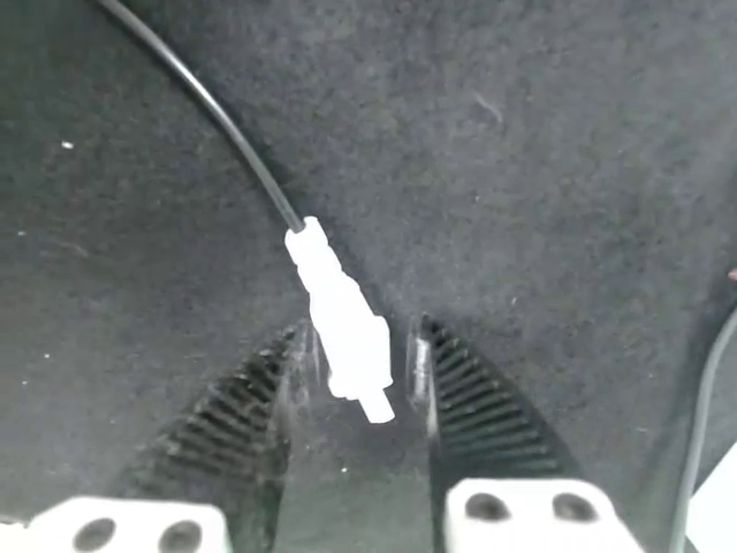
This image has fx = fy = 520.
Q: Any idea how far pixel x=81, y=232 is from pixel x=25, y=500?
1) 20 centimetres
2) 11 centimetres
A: 2) 11 centimetres
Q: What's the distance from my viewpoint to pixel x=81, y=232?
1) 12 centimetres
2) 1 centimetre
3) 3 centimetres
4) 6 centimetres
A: 1) 12 centimetres
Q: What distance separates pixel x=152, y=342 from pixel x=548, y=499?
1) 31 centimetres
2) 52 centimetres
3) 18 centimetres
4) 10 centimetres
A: 4) 10 centimetres
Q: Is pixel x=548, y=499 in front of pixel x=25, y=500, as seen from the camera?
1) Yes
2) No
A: 1) Yes
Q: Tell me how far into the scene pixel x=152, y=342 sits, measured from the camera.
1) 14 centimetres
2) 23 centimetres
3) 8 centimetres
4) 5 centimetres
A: 1) 14 centimetres
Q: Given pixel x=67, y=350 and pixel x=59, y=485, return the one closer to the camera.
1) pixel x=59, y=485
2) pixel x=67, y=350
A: 2) pixel x=67, y=350
